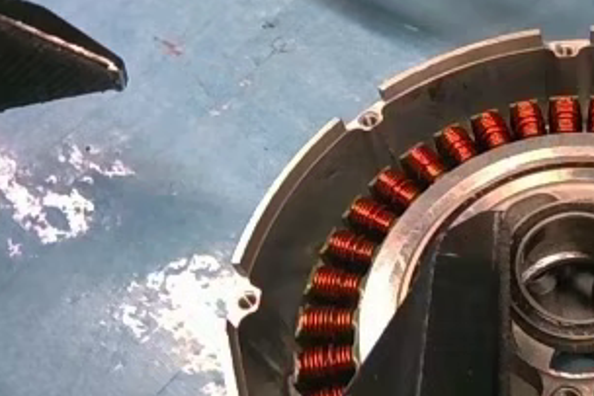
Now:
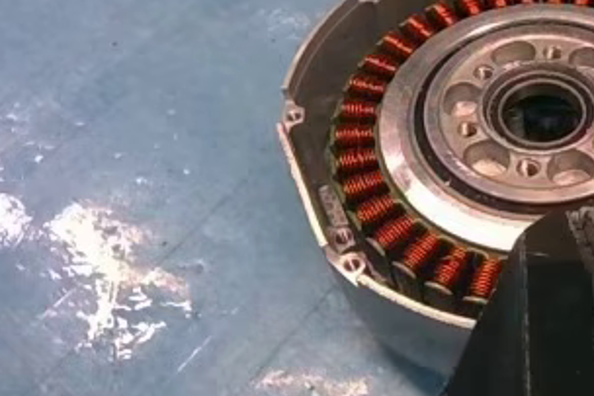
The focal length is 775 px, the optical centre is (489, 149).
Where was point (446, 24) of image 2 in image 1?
[459, 159]
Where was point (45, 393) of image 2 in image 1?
out of view
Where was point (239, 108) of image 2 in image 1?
[219, 236]
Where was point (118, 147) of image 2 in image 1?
[75, 283]
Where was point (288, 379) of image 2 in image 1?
out of view
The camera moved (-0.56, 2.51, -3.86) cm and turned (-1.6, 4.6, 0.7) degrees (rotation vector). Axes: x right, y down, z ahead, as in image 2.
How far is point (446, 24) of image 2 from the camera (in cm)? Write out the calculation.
In image 1: (459, 159)
Lens distortion: small
Corrected for the turn = (459, 159) rotated by (1.6, -4.6, -0.7) degrees = (396, 138)
Disparity in y = 138 - 24 = 114 px
Pixels from centre = 138 - 149 = -11 px
Depth = (focal length * move down - pixels from centre * move ahead) / disparity = (775 * 2.51 - (-11) * (-3.86)) / 114 = (1945.25 - 42.46) / 114 = 1902.79 / 114 = 16.7 cm
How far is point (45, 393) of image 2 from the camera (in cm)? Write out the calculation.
In image 1: out of view, so can't triangulate
Depth by eye: about 15.3 cm
